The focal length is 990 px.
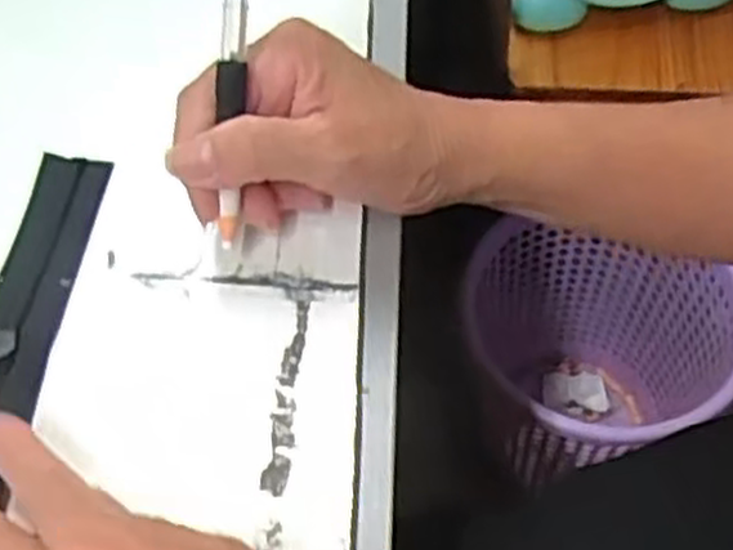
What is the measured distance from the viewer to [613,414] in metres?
1.15

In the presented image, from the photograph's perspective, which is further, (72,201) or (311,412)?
(72,201)

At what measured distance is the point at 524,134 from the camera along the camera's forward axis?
40.2 cm

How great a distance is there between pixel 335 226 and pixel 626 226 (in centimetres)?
12.6

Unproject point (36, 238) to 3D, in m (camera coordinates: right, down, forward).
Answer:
(-0.136, -0.015, 0.407)

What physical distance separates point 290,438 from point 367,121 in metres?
0.12

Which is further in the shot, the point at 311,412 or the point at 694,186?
the point at 694,186

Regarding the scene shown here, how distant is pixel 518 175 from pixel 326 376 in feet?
0.38

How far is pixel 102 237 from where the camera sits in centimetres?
41.2

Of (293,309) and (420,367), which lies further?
(420,367)

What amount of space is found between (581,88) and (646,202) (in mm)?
497

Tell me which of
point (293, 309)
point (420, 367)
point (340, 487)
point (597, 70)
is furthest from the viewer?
point (420, 367)

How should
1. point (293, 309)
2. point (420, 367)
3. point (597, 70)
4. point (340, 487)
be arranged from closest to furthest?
1. point (340, 487)
2. point (293, 309)
3. point (597, 70)
4. point (420, 367)

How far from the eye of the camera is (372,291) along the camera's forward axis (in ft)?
1.35

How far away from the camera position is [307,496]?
34.3cm

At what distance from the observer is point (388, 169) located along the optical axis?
37.1 cm

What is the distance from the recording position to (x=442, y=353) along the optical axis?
4.422 ft

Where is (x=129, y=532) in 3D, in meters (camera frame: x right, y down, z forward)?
(-0.069, 0.075, 0.281)

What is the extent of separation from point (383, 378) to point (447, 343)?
3.168 ft

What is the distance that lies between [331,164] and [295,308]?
0.06 m

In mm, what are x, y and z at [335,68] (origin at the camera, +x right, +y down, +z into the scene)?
(-12, -76, 370)

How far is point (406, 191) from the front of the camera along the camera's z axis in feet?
1.27

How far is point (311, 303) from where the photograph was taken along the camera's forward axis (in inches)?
15.37
